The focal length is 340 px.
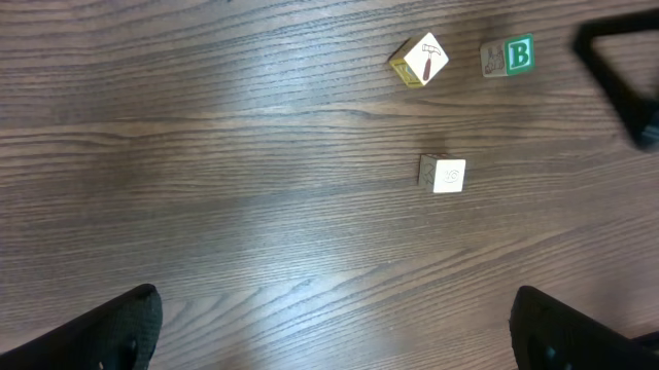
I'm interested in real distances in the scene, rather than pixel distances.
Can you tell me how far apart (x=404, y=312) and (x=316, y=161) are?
0.657ft

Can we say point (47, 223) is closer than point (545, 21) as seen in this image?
Yes

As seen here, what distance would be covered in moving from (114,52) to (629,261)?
0.629 meters

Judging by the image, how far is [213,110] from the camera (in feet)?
0.861

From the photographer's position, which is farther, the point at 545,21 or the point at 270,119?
the point at 545,21

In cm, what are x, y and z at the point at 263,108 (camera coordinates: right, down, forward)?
(-5.5, -6.3, 27.2)

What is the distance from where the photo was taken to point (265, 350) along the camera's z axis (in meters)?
0.334

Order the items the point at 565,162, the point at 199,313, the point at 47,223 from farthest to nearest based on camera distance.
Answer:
the point at 565,162 → the point at 199,313 → the point at 47,223

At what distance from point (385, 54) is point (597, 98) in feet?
0.838

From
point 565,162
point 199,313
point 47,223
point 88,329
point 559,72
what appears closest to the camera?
point 88,329

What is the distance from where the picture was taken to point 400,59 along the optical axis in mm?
268

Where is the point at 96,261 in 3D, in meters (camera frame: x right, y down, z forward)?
(-0.190, 0.062, 0.269)

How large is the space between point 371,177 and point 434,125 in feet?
0.255

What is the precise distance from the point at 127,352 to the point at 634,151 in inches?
20.75

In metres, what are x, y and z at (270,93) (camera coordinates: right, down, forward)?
(-0.049, -0.075, 0.270)

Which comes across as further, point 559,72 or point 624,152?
point 624,152

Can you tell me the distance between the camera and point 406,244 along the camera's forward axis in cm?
34.5

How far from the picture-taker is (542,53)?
32.8 centimetres

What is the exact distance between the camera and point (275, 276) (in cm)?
31.5

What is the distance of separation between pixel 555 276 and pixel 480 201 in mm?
170

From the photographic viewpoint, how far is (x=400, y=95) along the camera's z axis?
300 mm

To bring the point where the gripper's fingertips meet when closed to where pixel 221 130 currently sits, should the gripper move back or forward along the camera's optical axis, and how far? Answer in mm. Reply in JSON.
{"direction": "forward", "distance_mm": 173}

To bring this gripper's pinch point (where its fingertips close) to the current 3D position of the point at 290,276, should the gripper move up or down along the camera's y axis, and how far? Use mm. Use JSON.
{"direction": "down", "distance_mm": 54}

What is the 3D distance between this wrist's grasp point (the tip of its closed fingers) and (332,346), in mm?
294

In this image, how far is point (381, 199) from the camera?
32.3 cm

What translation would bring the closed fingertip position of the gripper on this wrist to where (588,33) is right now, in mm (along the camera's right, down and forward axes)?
(145, -119, 90)

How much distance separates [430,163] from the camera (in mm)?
308
